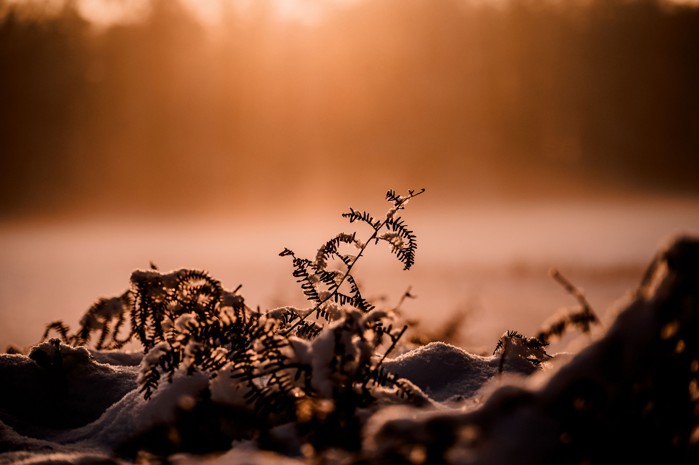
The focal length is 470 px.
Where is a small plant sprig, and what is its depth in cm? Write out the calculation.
Position in the image: (336, 278)
Edge pixels: (284, 329), (424, 190)
Size in the image = √((424 − 284)² + (329 − 190)²) = 197 px
Real size ≈ 21.6 cm
Depth = focal length × real size ÷ size in the image = 470 × 21.6 ÷ 197 = 51.5 cm
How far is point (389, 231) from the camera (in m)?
0.51
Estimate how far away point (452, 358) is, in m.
0.52
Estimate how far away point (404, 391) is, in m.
0.39
